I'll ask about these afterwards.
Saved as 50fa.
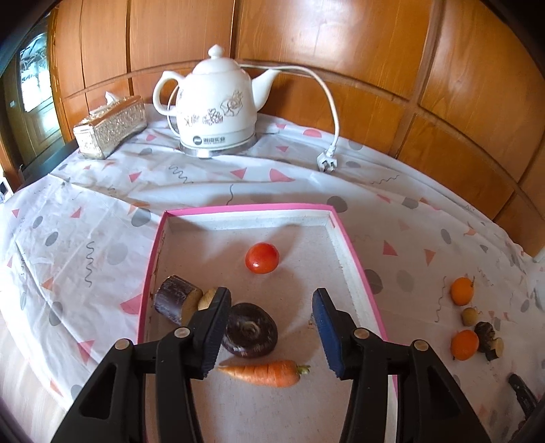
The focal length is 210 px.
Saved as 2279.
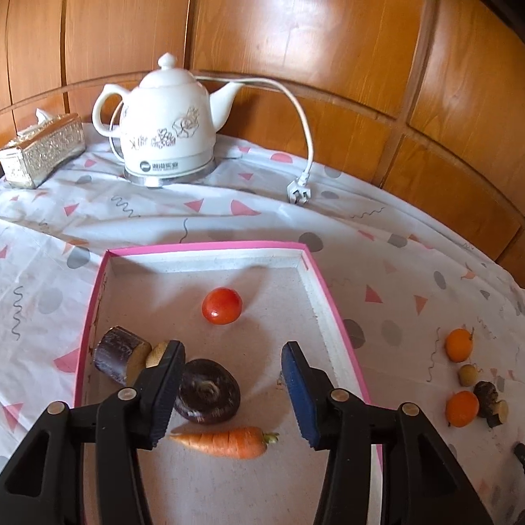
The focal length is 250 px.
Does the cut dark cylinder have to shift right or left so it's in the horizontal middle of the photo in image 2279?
right
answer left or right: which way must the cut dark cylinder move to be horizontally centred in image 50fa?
right
